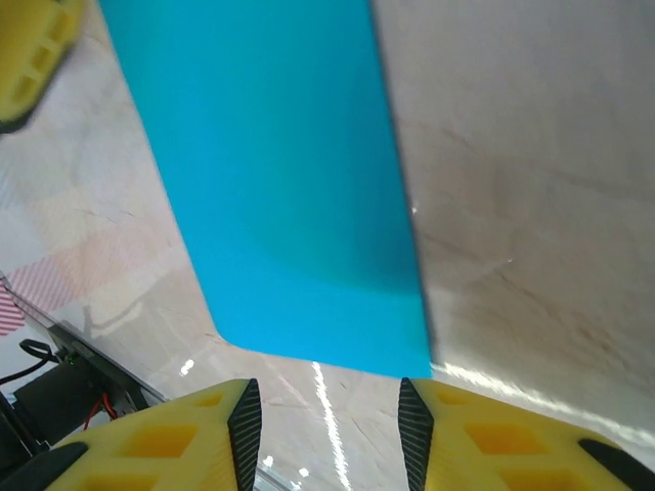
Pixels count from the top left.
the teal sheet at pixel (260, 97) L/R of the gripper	Left
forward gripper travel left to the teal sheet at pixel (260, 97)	1.6 in
